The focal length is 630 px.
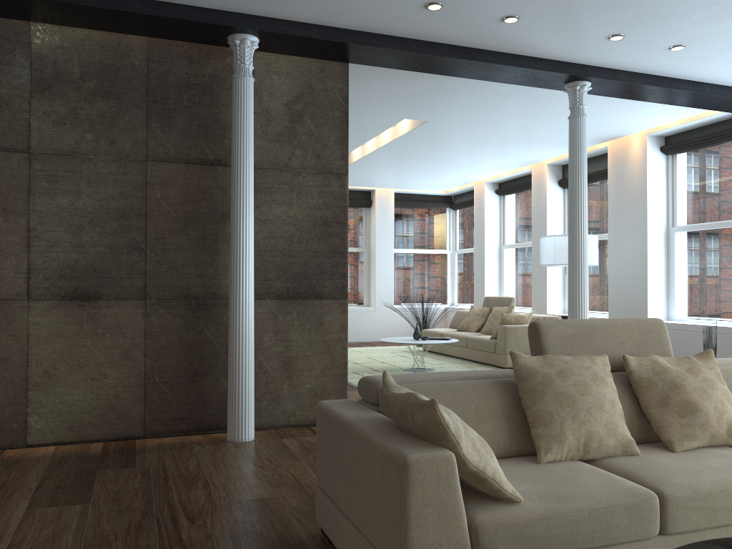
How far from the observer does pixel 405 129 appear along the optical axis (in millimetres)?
7867

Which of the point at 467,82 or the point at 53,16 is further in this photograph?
the point at 467,82

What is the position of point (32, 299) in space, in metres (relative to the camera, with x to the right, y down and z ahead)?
(-2.27, 0.17, 4.32)

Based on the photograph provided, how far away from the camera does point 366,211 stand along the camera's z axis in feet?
41.9

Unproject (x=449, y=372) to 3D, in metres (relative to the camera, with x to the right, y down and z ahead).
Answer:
(0.39, 0.46, 2.96)

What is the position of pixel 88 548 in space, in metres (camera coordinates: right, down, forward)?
(-1.16, 1.15, 2.66)

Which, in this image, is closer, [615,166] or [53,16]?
[53,16]

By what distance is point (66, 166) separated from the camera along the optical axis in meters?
4.40

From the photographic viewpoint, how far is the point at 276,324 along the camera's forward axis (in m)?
4.89

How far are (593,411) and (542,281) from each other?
7496mm

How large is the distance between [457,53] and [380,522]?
154 inches

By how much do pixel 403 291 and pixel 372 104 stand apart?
678cm

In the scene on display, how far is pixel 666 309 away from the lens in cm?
798

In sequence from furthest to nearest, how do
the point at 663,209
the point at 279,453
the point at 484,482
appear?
the point at 663,209
the point at 279,453
the point at 484,482

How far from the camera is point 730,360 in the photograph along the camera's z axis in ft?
11.5

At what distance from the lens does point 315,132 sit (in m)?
5.02

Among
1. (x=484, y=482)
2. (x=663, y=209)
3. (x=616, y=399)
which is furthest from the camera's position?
(x=663, y=209)

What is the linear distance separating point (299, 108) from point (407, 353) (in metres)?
5.92

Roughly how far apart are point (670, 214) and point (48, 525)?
756 cm

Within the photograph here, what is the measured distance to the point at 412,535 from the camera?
1.93 metres

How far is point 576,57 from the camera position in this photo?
5240 millimetres

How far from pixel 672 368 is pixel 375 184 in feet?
30.1

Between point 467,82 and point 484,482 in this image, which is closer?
point 484,482
